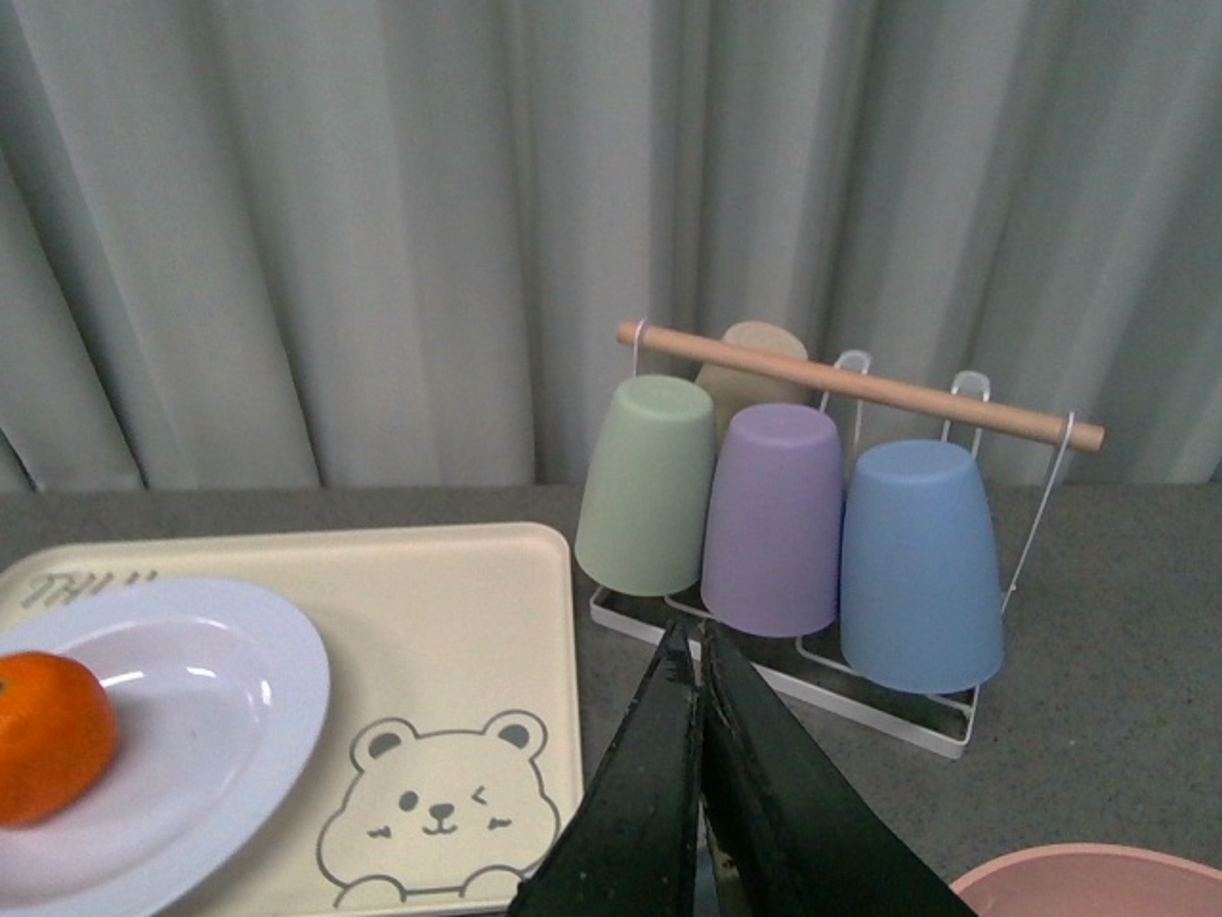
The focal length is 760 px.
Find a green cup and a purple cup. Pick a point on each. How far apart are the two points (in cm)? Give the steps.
Green cup: pixel (648, 488), depth ≈ 39.2 cm
Purple cup: pixel (774, 522), depth ≈ 36.6 cm
Offset across the image ≈ 6.1 cm
Depth offset = 39.2 − 36.6 = 2.6 cm
Distance = √(offset across the image² + depth offset²) = √(6.1² + 2.6²) = 6.6 cm
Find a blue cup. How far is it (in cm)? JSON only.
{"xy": [921, 562], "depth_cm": 33.7}
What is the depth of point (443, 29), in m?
0.435
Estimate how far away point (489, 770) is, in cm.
38.9
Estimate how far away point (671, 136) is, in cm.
49.0
